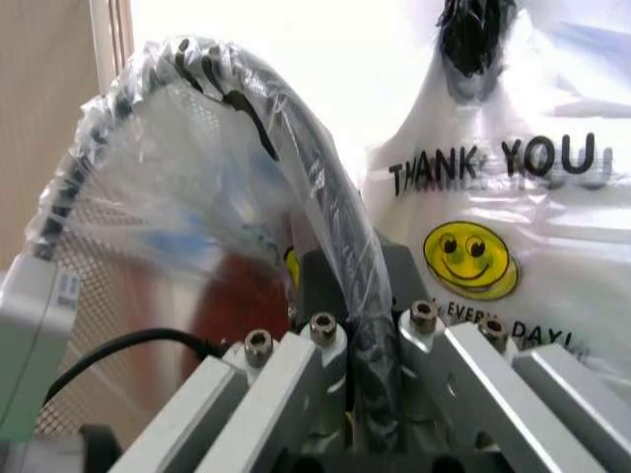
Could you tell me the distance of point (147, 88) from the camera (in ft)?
0.461

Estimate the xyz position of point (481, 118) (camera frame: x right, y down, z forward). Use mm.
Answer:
(196, -105, 368)

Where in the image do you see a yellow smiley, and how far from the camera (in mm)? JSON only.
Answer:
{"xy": [468, 258], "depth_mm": 385}

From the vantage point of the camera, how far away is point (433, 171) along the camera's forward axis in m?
0.415

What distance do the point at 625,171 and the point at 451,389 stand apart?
1.048 ft

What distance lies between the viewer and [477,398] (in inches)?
2.76

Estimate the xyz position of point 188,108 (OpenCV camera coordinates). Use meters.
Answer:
(-0.055, -0.044, 0.142)

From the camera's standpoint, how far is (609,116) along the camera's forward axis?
28.8 cm

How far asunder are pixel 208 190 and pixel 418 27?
365 millimetres

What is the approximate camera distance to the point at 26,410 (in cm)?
17.3

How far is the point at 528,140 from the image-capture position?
32.6 centimetres

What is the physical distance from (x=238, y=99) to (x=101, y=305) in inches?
5.39

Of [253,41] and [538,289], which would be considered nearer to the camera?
[538,289]

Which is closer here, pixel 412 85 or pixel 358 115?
pixel 412 85

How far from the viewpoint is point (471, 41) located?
352mm

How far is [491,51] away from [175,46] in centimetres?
34.4

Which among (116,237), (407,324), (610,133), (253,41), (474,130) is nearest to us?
(407,324)

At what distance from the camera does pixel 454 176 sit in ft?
1.305
